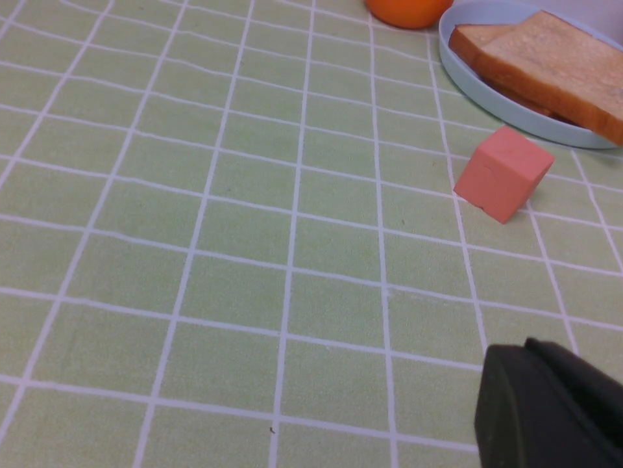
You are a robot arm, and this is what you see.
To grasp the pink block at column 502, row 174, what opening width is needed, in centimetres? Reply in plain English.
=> The breadth of the pink block at column 502, row 174 is about 3.9 centimetres.
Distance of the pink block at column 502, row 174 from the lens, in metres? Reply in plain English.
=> The camera sees the pink block at column 502, row 174 at a depth of 0.330 metres.
